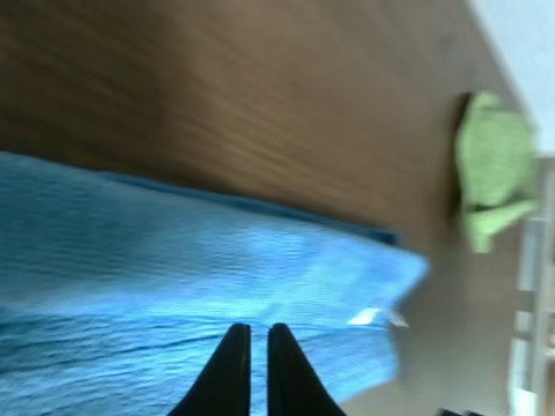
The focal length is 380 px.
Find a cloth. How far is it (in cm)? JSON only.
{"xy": [496, 150], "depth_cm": 41.5}
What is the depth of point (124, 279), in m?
0.130
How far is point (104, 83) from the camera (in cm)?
14.2
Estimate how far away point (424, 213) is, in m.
0.374
